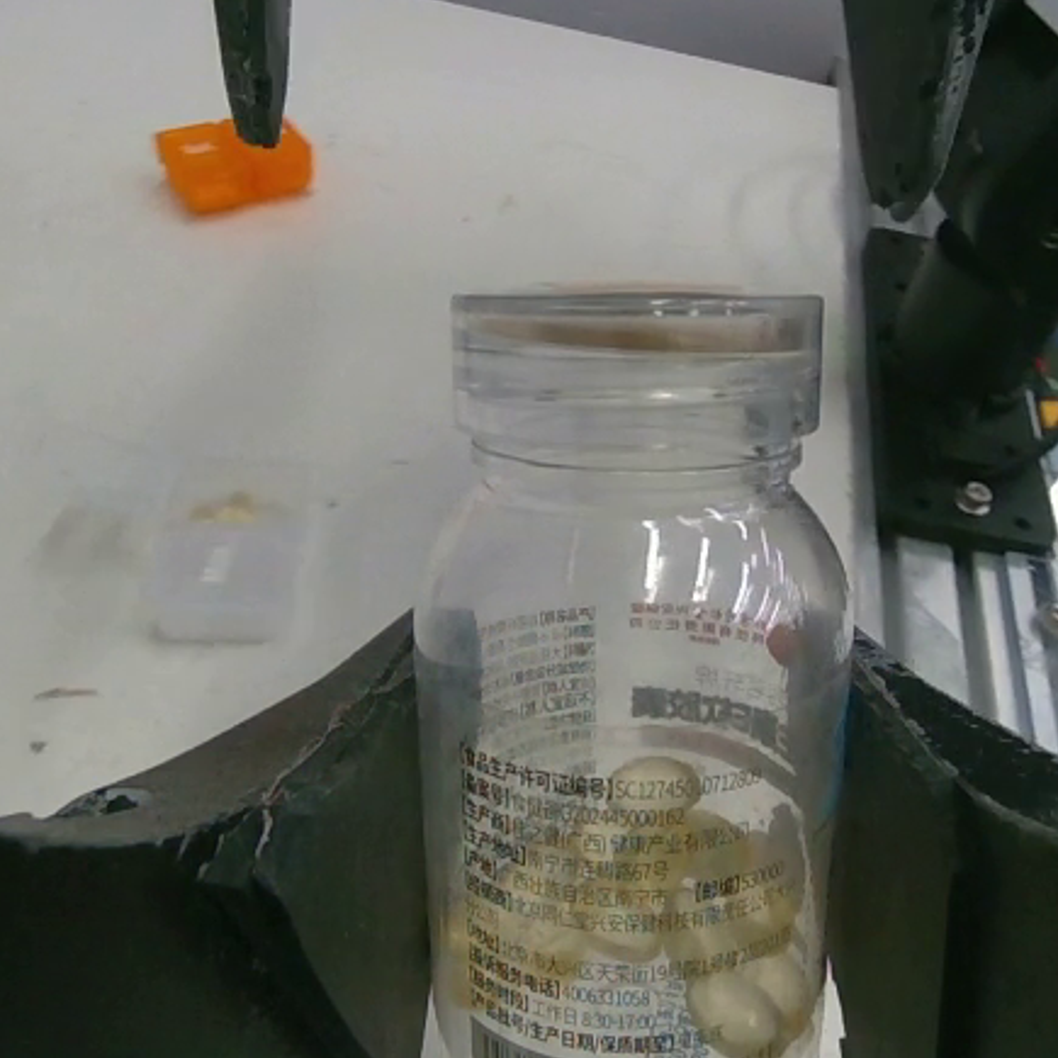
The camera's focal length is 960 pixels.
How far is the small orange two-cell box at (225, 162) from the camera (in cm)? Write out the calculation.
True span ≈ 6.1 cm
Edges: (165, 176), (308, 144)
Span in pixels = √((308 - 165)² + (176 - 144)²) = 147 px
Depth = focal length · true span / span in pixels = 960 · 6.1 / 147 = 39.8 cm
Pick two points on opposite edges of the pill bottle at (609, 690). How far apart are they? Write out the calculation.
True span ≈ 4.7 cm
Edges: (419, 690), (845, 690)
Span in pixels = 845 - 419 = 426 px
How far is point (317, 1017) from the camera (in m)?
0.08
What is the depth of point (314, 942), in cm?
8.0
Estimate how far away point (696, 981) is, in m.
0.10
